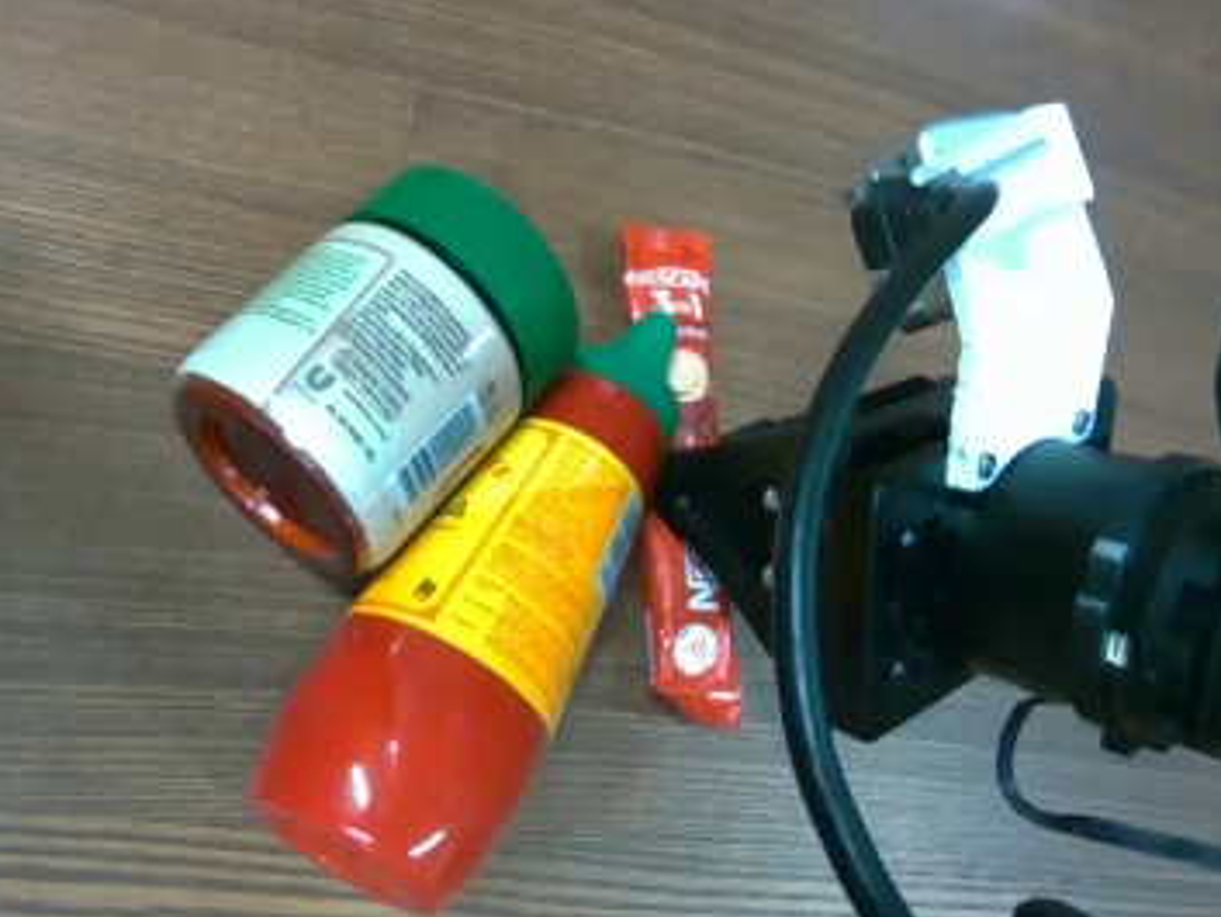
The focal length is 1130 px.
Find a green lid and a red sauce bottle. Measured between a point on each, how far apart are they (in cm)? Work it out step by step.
Green lid: at (437, 202), depth ≈ 26.5 cm
Red sauce bottle: at (420, 714), depth ≈ 24.5 cm
Gap in the image plane ≈ 11.8 cm
Depth gap = 26.5 - 24.5 = 2.0 cm
Straight-line distance = √(gap in the image plane² + depth gap²) = √(11.8² + 2.0²) = 12.0 cm
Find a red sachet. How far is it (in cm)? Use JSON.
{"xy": [665, 250], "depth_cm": 34.7}
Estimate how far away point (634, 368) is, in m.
0.31
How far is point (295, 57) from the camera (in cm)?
32.5
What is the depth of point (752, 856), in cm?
33.5
